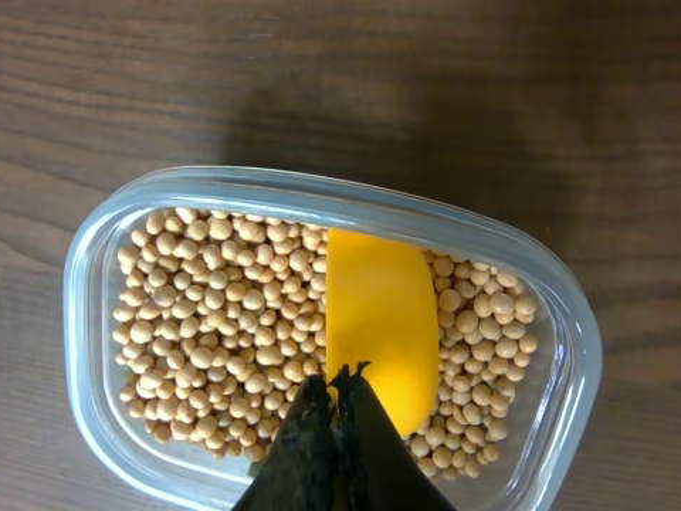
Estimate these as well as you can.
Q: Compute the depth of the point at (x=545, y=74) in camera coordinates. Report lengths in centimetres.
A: 17.3 cm.
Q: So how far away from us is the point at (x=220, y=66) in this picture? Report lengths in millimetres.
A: 184 mm.
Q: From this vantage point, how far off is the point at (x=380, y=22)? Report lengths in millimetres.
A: 173 mm.
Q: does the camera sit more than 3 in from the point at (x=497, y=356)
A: Yep.
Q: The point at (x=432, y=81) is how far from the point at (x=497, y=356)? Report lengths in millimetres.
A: 104 mm.
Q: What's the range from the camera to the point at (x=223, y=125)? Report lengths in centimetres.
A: 19.1 cm.
